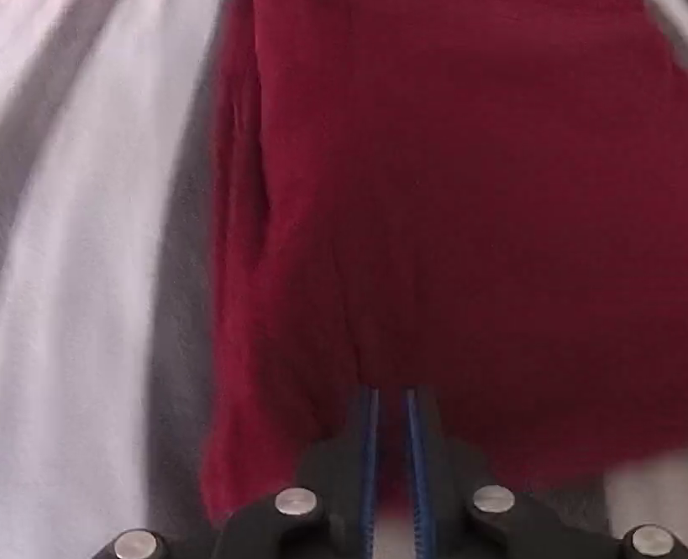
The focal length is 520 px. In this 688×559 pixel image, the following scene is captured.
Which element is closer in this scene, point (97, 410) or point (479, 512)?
point (479, 512)

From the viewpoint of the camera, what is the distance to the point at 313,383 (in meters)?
0.132

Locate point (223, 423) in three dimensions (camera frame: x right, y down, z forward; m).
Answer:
(-0.031, 0.037, 0.127)

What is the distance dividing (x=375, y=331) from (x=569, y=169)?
10.9 centimetres

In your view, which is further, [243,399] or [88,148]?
[88,148]

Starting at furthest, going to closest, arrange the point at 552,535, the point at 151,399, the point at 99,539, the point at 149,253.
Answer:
the point at 149,253
the point at 151,399
the point at 99,539
the point at 552,535

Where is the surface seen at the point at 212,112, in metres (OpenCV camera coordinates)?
(-0.055, -0.069, 0.204)

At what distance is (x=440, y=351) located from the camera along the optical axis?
14.5 cm

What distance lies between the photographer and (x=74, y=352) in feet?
0.489

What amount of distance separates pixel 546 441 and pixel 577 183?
10.2 centimetres

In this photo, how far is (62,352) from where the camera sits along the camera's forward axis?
148 millimetres

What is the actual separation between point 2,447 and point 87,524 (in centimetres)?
3.8

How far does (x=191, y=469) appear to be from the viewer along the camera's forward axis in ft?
0.449

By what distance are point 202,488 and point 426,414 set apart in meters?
0.072

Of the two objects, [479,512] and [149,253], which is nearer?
[479,512]

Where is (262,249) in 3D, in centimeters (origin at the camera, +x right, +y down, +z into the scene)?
(-2.4, -0.9, 15.1)

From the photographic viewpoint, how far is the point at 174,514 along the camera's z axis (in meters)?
0.130

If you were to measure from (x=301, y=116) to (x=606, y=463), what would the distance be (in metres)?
0.158

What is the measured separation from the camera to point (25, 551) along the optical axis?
0.116m

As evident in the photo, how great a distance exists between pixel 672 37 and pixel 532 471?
36.2 centimetres

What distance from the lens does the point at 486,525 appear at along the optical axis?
7.0cm

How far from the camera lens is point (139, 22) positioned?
0.770 ft

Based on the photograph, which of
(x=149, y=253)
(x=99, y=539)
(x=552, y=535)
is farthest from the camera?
(x=149, y=253)
